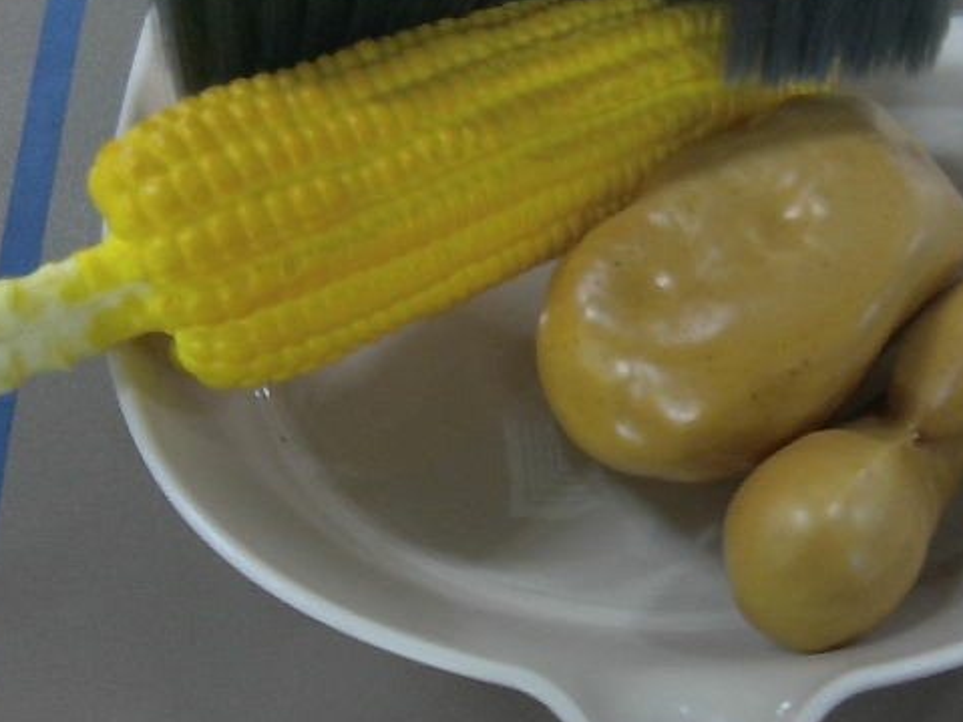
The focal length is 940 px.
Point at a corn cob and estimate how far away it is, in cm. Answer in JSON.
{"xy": [308, 208], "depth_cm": 15.7}
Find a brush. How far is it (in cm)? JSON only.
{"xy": [823, 7], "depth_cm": 17.8}
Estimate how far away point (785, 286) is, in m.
0.170
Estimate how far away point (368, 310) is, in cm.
17.0
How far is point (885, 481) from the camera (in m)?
0.166
